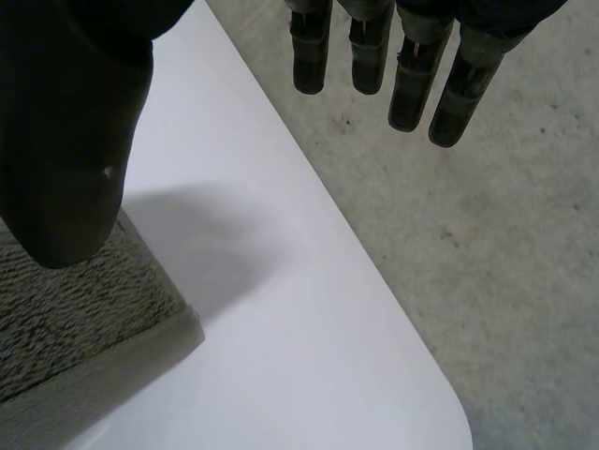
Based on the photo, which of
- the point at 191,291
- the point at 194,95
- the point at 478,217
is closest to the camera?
the point at 191,291

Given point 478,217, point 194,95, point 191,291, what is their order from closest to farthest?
point 191,291 < point 194,95 < point 478,217

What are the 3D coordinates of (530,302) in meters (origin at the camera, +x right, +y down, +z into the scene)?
(0.298, 0.102, 0.466)

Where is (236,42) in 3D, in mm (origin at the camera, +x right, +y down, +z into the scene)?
(-89, -267, 547)

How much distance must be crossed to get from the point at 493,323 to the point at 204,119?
442 millimetres

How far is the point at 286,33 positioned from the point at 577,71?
0.357 metres

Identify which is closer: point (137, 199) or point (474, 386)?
point (137, 199)

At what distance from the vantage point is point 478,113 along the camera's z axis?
17.55 inches

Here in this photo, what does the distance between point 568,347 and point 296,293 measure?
392 mm

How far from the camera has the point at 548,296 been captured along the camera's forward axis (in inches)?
18.00

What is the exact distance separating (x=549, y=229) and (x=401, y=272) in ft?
0.611

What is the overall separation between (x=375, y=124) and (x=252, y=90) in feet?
0.564

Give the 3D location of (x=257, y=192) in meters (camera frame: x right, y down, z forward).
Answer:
(-0.036, -0.027, 0.344)

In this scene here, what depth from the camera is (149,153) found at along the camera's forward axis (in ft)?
0.837

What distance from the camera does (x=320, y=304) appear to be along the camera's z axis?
1.063ft

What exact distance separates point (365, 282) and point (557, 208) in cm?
24.4

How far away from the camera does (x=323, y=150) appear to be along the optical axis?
52.6 cm

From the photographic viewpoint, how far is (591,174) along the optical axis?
41.6 cm

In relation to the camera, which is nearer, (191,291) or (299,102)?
(191,291)

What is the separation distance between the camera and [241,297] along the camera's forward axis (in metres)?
0.245

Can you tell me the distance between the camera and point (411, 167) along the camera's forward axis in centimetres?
48.7

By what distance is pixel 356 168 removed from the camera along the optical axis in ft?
1.687

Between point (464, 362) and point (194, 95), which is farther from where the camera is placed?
point (464, 362)
